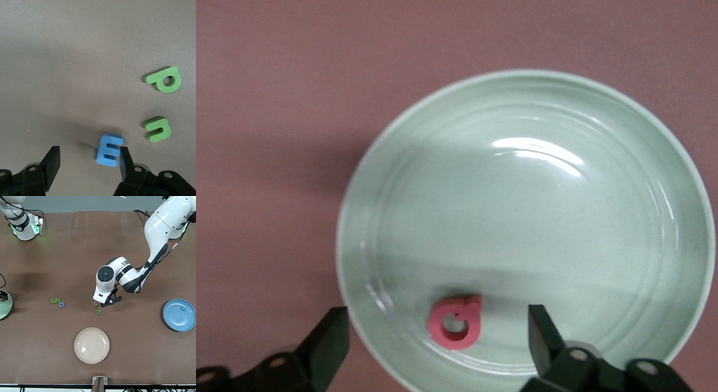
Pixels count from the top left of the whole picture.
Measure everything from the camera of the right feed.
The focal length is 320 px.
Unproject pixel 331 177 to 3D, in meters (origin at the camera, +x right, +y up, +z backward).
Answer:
(-0.077, 0.012, -0.190)

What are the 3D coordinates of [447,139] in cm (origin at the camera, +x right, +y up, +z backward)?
(-0.6, 3.2, -17.5)

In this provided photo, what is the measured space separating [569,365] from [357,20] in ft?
0.628

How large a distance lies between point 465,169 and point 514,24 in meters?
0.083

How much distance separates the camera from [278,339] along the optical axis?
0.212m

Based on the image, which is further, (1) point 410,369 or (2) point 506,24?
(1) point 410,369

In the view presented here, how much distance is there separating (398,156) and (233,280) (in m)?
0.143

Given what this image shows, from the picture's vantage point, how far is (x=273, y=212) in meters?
0.196

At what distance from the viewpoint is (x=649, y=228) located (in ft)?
0.577

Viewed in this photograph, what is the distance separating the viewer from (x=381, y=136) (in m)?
0.161

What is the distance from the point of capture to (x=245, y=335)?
0.698ft

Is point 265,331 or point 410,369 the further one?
point 265,331

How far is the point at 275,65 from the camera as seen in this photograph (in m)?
0.180

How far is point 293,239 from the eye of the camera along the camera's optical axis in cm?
19.8

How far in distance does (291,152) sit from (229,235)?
0.070 m

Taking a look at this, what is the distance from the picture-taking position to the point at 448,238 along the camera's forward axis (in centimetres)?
18.8
